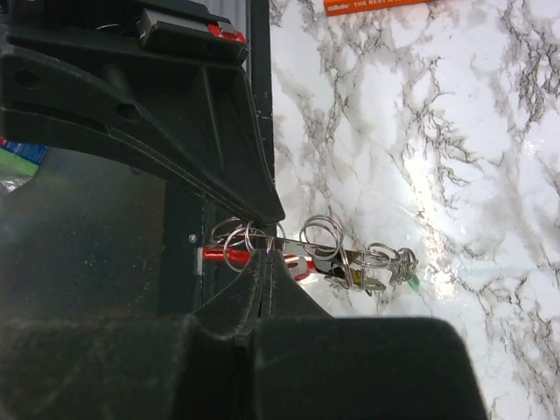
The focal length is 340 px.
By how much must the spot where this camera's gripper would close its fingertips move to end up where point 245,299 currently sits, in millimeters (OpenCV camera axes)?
(-4, 3, -60)

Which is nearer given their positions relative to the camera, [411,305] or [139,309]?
[411,305]

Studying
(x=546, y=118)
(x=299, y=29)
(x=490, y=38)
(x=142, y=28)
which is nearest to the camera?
(x=142, y=28)

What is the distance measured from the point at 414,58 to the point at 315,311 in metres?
0.444

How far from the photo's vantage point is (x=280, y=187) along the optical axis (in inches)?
17.16

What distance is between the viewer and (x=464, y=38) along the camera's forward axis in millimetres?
420

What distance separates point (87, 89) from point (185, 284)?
1.111ft

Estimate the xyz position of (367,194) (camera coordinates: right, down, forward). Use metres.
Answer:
(0.099, -0.020, 0.396)

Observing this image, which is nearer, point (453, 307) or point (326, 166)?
point (453, 307)

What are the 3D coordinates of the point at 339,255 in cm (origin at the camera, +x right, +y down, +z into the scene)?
(3.1, 2.3, 18.7)

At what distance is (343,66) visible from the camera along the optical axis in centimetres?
46.5

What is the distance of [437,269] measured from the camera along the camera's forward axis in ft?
1.137

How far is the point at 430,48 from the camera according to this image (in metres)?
0.430

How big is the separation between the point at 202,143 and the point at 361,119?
12.47 inches

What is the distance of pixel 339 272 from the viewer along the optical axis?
187 mm

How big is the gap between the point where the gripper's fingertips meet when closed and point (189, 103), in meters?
0.081

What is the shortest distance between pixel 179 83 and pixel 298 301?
121 millimetres

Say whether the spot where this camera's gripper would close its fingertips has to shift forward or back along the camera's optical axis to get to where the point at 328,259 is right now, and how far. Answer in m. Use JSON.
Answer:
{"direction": "forward", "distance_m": 0.032}

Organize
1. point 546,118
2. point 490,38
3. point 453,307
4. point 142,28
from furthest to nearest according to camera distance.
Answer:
point 490,38, point 546,118, point 453,307, point 142,28

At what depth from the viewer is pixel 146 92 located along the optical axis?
5.92 inches

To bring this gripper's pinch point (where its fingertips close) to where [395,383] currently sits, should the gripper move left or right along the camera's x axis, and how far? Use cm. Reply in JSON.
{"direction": "right", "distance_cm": 1.6}

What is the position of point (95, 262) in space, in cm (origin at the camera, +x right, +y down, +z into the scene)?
(-26.8, 7.3, 49.0)

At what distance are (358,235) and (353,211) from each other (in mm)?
30

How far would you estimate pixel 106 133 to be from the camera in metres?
0.144

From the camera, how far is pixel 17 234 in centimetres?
56.4

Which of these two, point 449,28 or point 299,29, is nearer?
point 449,28

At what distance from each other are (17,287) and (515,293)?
66.5 centimetres
